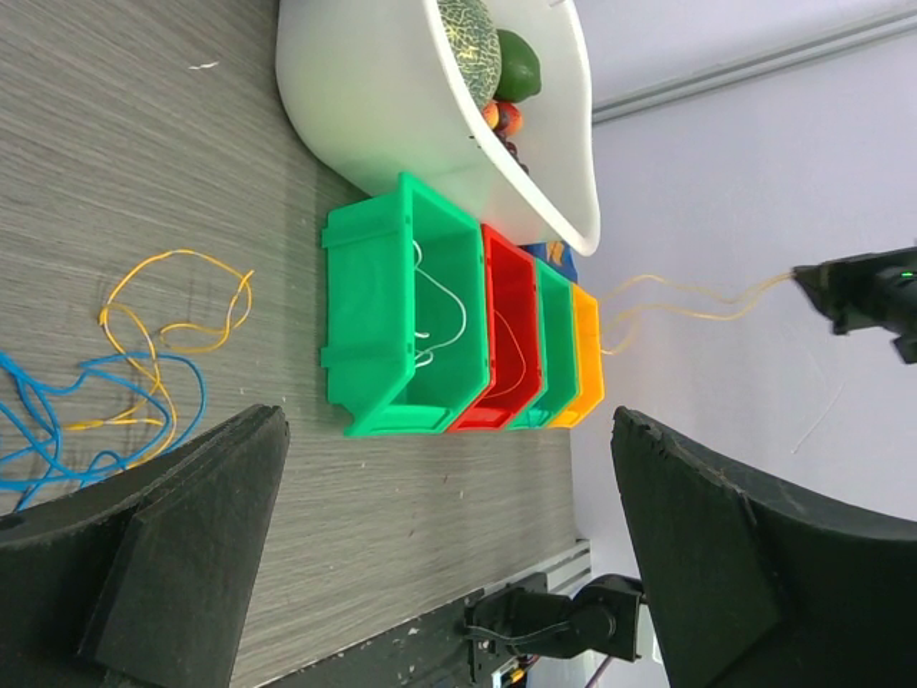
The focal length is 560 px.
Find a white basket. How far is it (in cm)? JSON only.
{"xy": [377, 99], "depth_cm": 34.8}
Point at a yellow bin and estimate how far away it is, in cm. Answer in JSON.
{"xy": [591, 397], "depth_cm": 77.5}
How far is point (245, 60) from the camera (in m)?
0.372
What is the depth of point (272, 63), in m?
0.395
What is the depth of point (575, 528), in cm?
84.8
